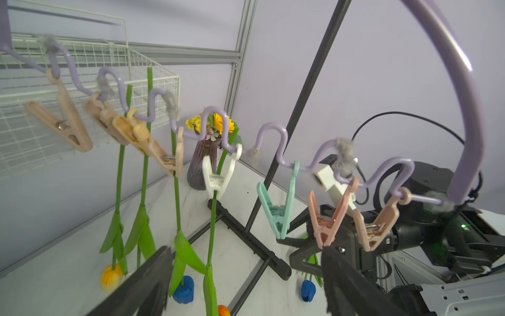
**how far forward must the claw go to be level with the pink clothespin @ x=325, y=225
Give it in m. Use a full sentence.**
To be level with the pink clothespin @ x=325, y=225, the gripper must still advance 0.085 metres.

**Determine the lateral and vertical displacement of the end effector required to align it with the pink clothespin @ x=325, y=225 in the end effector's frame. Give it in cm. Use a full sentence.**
The gripper should go 8.8 centimetres to the right and 7.0 centimetres down.

